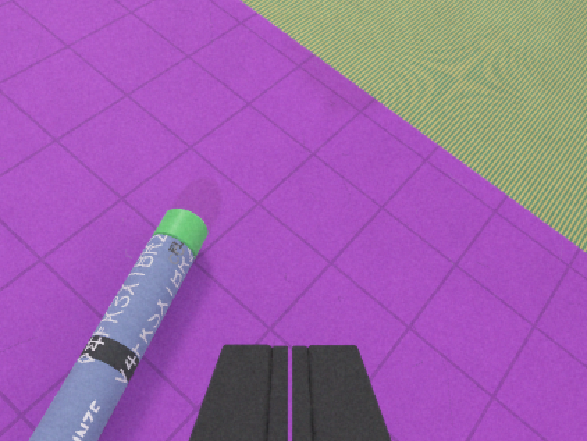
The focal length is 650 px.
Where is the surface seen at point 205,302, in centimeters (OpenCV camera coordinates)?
(-2.9, 2.7, 21.2)

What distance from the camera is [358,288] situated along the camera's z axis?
0.748ft

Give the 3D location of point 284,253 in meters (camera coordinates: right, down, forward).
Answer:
(-0.003, 0.012, 0.229)

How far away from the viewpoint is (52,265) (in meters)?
0.21

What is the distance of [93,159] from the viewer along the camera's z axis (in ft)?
0.76

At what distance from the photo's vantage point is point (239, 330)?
0.21 metres

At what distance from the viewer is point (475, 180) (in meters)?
0.27

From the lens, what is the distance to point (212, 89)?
10.29 inches

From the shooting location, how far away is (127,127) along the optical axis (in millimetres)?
242

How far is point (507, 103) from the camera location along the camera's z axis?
1302 millimetres

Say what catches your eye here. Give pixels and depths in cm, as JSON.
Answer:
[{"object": "marker", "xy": [105, 367], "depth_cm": 17.8}]
